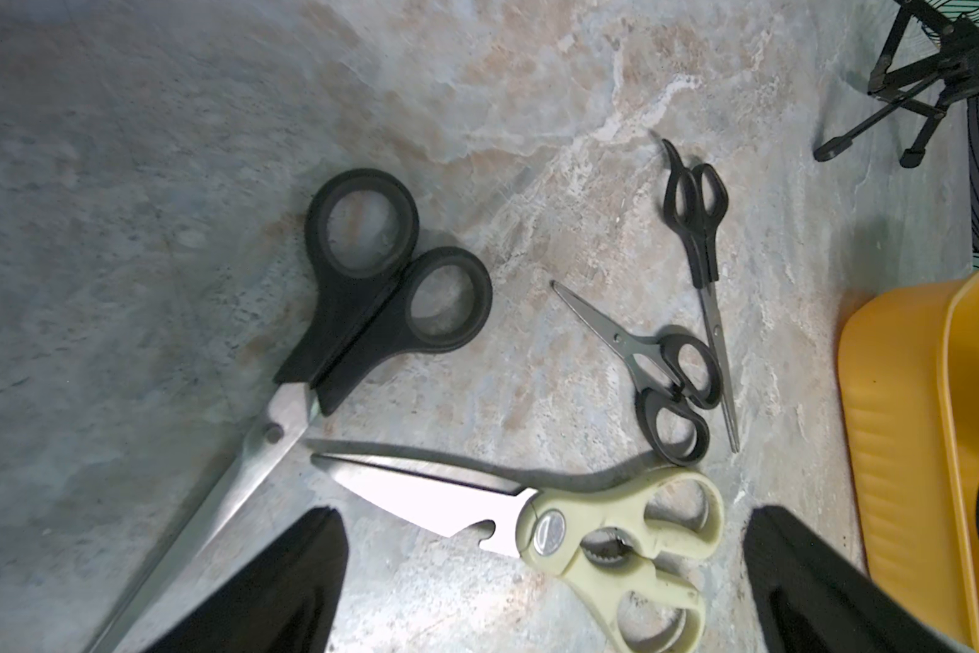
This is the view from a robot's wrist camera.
Tell me whether the large scissors located at column 362, row 329 is left or right of the end effector.
[A] right
[B] left
[B] left

Compute the distance along the gripper's forward axis from the finger tips to the large scissors located at column 362, row 329.
[A] 0.049 meters
[B] 0.017 meters
[C] 0.029 meters
[D] 0.010 meters
[A] 0.049 meters

Is the small black scissors located at column 661, row 350 still farther away than 0.15 meters along the line the tool tip is pointing?
[A] Yes
[B] No
[B] No

Quick one: in the hand's frame, is the large scissors located at column 362, row 329 up or down from the tool line, and how far?
Up by 0.018 meters

to reach the small black scissors located at column 661, row 350 do the jaws go right?
[A] Yes
[B] No
[A] Yes

